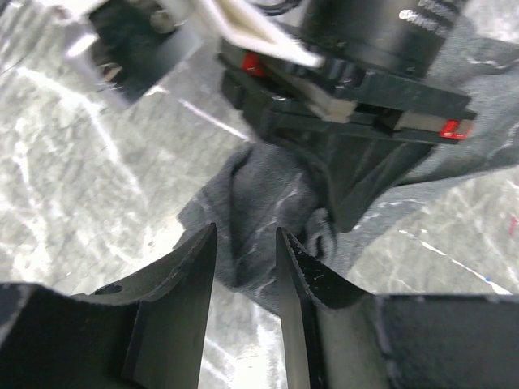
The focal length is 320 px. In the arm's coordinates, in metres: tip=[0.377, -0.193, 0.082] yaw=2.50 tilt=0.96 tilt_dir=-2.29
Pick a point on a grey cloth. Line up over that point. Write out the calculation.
Grey cloth: at (260, 194)
Spot straight below the gripper: (240, 230)
Gap right in the picture ~ 0.014 m
Gap up in the picture ~ 0.025 m
Picture right, in the arm's axes = (cos(yaw), sin(yaw)) = (cos(2.50), sin(2.50)) = (-0.801, 0.598)
Picture up, in the arm's axes = (-sin(yaw), cos(yaw)) = (-0.598, -0.801)
Move = gap right * picture right + gap up * picture up = 0.014 * (-0.801, 0.598) + 0.025 * (-0.598, -0.801) = (-0.026, -0.012) m
New position = tip + move = (0.377, -0.193) + (-0.026, -0.012) = (0.351, -0.205) m
Length of the move = sqrt((-0.026)**2 + (-0.012)**2) = 0.029 m
Already lined up (within 0.02 m)? 0.029 >= 0.02, so no
